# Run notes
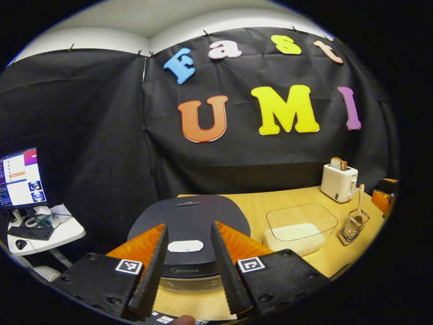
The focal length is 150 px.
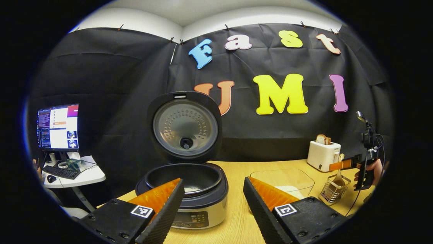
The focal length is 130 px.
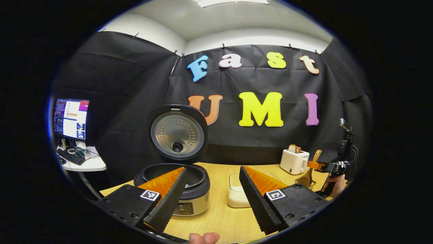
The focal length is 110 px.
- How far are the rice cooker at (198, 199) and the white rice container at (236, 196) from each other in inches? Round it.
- around 6 inches
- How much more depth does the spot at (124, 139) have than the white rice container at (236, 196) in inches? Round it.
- around 15 inches
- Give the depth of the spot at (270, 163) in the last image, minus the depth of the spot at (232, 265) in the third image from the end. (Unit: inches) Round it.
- 24 inches
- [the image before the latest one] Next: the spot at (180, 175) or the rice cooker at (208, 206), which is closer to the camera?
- the rice cooker at (208, 206)
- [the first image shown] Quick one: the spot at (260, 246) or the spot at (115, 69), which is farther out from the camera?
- the spot at (115, 69)
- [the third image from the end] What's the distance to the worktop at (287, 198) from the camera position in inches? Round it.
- around 24 inches
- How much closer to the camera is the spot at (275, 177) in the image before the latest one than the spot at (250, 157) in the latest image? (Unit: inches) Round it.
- 10 inches
